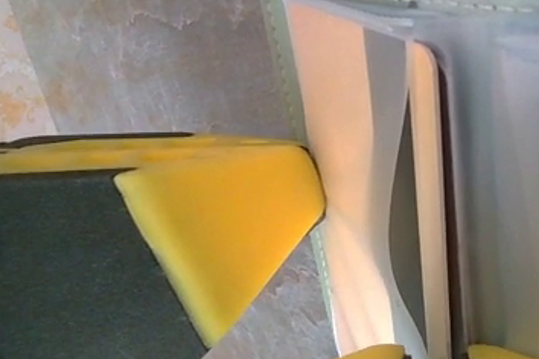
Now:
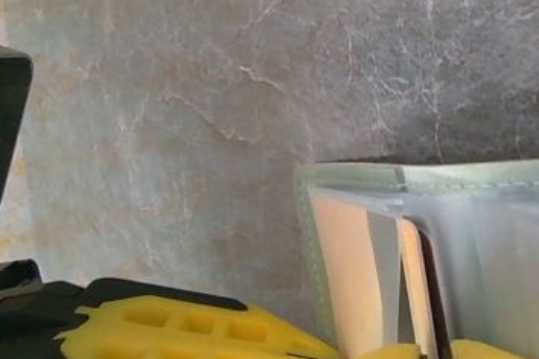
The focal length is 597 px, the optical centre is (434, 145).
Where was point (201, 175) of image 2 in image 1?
[173, 81]
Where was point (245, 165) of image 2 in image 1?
[196, 44]
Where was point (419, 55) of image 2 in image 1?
out of view
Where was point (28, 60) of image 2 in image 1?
moved
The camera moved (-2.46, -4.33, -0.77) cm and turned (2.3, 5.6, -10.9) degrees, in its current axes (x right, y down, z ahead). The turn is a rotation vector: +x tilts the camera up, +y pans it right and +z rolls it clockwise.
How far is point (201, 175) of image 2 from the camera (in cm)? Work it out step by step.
In image 1: (173, 81)
Lens distortion: small
With the camera's turn undone = (173, 81) rotated by (-2.3, -5.6, 10.9) degrees = (118, 47)
Disparity in y = 47 - 175 = -128 px
Pixels from centre = 47 - 145 = -98 px
Depth = (focal length * move down - pixels from centre * move ahead) / disparity = (597 * (-4.33) - (-98) * (-0.77)) / (-128) = (-2585.01 - 75.46) / (-128) = -2660.47 / (-128) = 20.8 cm
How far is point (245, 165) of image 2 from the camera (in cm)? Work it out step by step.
In image 1: (196, 44)
Lens distortion: small
With the camera's turn undone = (196, 44) rotated by (-2.3, -5.6, 10.9) degrees = (150, 14)
Disparity in y = 14 - 165 = -151 px
Pixels from centre = 14 - 145 = -131 px
Depth = (focal length * move down - pixels from centre * move ahead) / disparity = (597 * (-4.33) - (-131) * (-0.77)) / (-151) = (-2585.01 - 100.87) / (-151) = -2685.88 / (-151) = 17.8 cm
